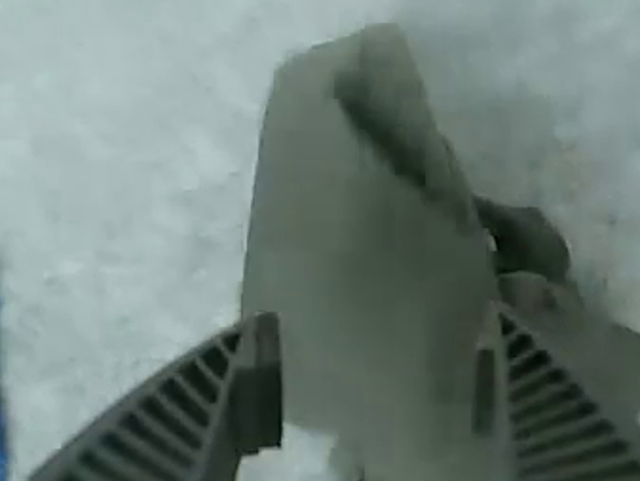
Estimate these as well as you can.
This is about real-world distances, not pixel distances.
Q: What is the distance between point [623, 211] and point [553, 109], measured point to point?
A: ~2.0 in.
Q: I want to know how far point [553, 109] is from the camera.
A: ~13.6 in.
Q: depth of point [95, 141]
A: ~15.0 in.
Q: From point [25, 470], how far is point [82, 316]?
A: ~2.5 in.
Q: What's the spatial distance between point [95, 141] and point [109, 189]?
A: ~1.0 in.
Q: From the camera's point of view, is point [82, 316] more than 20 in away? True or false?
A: False.
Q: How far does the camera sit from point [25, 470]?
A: ~13.6 in.
